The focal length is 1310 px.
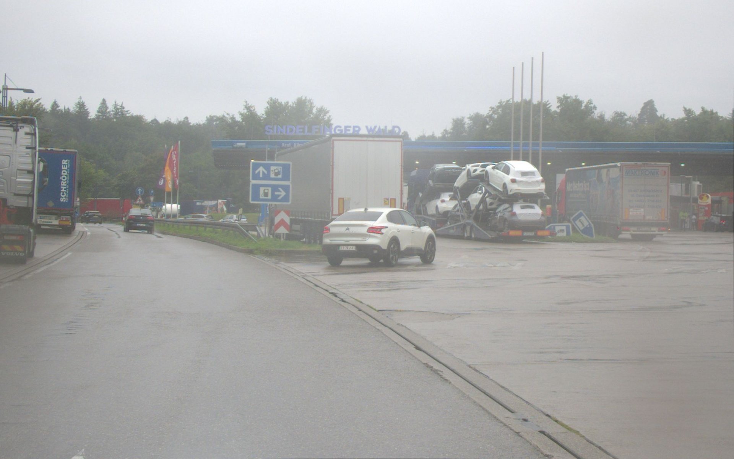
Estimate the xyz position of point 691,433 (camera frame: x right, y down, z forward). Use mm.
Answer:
(2250, 1429, 9013)

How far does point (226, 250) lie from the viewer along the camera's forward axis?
47.5 metres

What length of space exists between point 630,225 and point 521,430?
55196 mm

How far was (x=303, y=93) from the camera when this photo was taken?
1868 inches

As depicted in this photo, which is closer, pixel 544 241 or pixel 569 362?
pixel 569 362

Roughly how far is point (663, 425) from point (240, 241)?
3860cm

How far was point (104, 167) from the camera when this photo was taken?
6230 centimetres

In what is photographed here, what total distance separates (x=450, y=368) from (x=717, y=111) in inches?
143

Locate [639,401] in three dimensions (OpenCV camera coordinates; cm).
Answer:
(223, 142, 1061)

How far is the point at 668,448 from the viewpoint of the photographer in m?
8.46

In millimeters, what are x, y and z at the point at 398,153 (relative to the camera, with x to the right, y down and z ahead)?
(1179, -2431, 45256)

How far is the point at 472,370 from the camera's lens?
12.6 metres

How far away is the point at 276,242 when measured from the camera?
4411cm

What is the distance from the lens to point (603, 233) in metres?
63.3

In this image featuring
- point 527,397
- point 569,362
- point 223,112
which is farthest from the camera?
point 223,112

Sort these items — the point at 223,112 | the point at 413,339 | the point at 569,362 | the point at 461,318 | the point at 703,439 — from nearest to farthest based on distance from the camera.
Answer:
the point at 703,439, the point at 569,362, the point at 413,339, the point at 461,318, the point at 223,112

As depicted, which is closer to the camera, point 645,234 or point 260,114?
point 260,114

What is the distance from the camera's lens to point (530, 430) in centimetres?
923

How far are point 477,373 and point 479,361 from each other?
1.20 metres

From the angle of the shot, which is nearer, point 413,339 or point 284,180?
point 413,339

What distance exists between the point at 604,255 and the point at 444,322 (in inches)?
1832

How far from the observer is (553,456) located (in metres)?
8.19

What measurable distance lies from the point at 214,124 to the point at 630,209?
26.9 m
